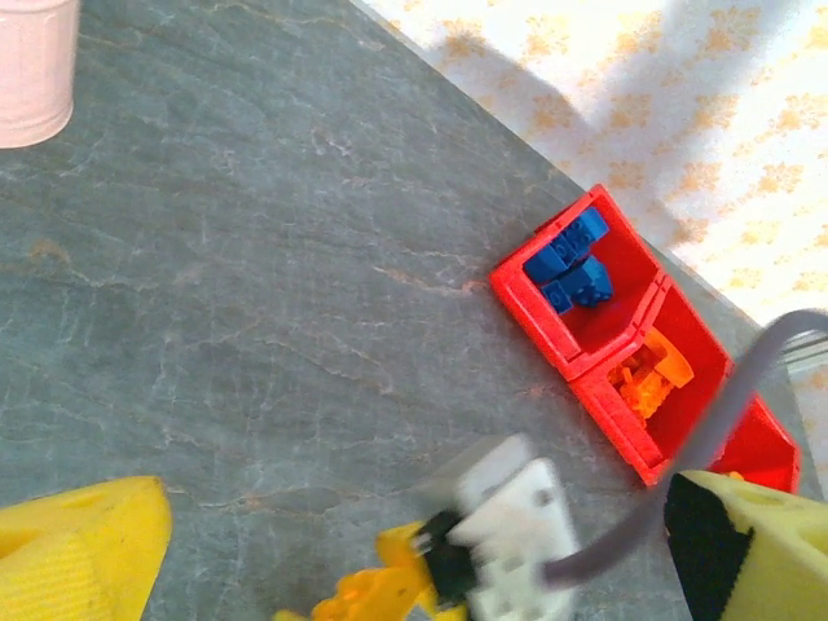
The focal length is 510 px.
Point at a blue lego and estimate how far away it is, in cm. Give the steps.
Location: (559, 298)
Endpoints: (548, 283), (565, 311)
Span in the image = sqrt((565 - 548)**2 + (311 - 283)**2) = 33 px
Actual span ~ 3.2 cm
Distance = focal length * actual span / span in the image = 510 * 3.2 / 33 = 49.5 cm
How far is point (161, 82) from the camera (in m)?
0.370
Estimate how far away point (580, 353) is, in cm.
44.8
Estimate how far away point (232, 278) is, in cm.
33.8
